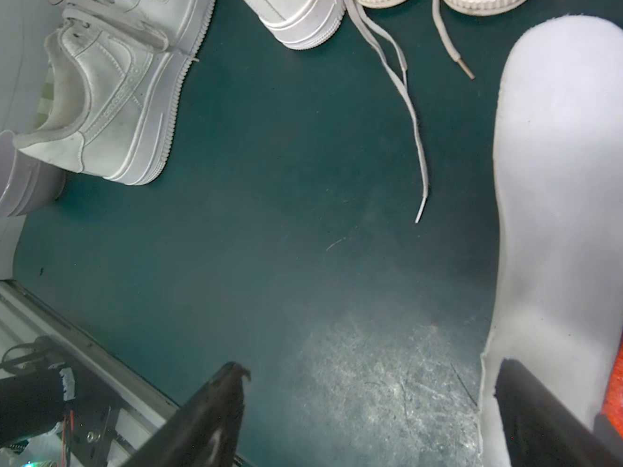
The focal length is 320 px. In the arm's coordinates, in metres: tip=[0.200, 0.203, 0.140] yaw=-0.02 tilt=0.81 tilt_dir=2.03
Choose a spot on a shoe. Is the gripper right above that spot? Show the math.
Shoe: at (126, 42)
Where the gripper would land: (447, 333)
Gap right in the image ≈ -0.295 m
Gap up in the image ≈ 0.251 m
Image right, in the arm's axes = (cos(yaw), sin(yaw)) = (cos(-0.02), sin(-0.02)) = (1.000, -0.020)
Image up, in the arm's axes = (-sin(yaw), cos(yaw)) = (0.020, 1.000)
Move = gap right * image right + gap up * image up = -0.295 * (1.000, -0.020) + 0.251 * (0.020, 1.000) = (-0.290, 0.257) m
Target = tip + move = (0.200, 0.203) + (-0.290, 0.257) = (-0.090, 0.460) m
Distance to move = sqrt((-0.290)^2 + 0.257^2) = 0.387 m
Lined up (within 0.02 m)? 0.387 >= 0.02, so no
